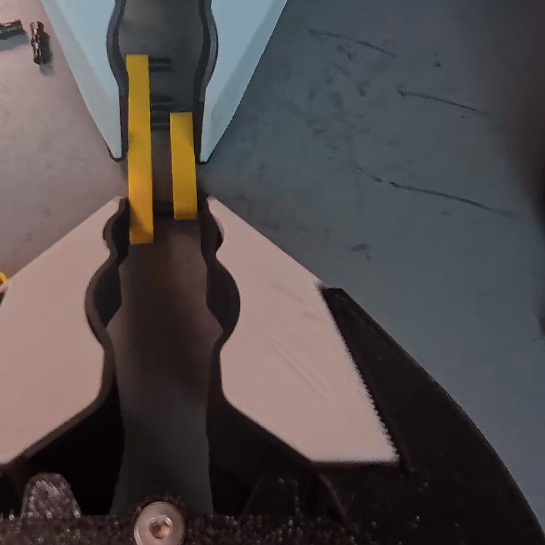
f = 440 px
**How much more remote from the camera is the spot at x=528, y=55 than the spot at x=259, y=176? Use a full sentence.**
Measured from the camera, the spot at x=528, y=55 sits behind the spot at x=259, y=176 by 33 millimetres.

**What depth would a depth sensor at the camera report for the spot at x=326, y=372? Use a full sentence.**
Seen from the camera, the spot at x=326, y=372 lies at a depth of 82 millimetres.

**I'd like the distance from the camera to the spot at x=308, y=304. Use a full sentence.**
The spot at x=308, y=304 is at a depth of 97 millimetres.

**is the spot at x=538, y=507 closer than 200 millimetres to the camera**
Yes

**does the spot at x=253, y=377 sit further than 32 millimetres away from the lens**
Yes

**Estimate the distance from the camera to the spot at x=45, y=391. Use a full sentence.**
The distance between the lens and the spot at x=45, y=391 is 67 millimetres.

